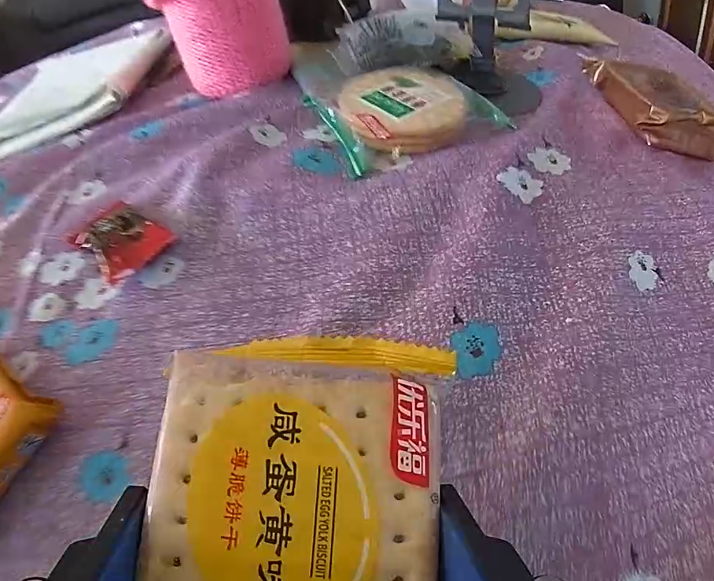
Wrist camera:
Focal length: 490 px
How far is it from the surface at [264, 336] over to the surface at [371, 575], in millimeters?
I get 112 millimetres.
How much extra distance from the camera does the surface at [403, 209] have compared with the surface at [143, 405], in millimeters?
51 millimetres, approximately.
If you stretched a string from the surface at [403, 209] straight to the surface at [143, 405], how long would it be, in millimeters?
About 140 millimetres.
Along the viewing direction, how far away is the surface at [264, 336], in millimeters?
The camera is 184 millimetres from the surface at [264, 336].
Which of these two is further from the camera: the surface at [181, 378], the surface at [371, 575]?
That would be the surface at [181, 378].
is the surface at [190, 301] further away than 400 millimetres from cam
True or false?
false
